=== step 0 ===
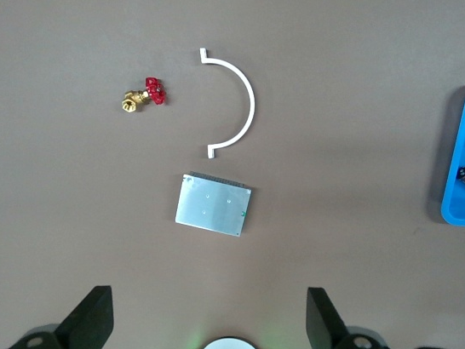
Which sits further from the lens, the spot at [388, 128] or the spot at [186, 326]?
spot at [186, 326]

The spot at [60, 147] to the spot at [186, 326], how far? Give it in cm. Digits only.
47.2

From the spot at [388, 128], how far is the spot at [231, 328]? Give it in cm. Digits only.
53.3

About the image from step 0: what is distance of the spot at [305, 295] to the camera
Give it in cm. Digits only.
70.3

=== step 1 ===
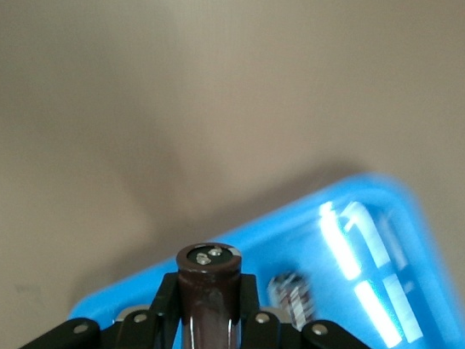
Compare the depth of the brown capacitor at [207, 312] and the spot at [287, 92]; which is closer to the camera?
brown capacitor at [207, 312]

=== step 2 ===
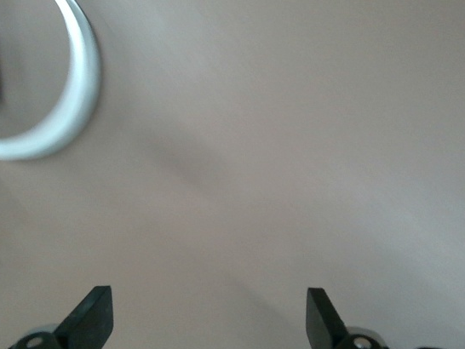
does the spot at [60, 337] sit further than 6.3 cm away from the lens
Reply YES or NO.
YES

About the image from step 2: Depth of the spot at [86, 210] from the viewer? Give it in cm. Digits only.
30.5

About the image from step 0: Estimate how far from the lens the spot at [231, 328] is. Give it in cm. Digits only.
72.9

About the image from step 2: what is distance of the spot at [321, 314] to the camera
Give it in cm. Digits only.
12.5

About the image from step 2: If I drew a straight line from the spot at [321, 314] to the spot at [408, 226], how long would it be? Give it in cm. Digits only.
19.7

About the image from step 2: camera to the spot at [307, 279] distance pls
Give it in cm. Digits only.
29.5

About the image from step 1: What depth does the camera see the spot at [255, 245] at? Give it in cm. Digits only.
21.8

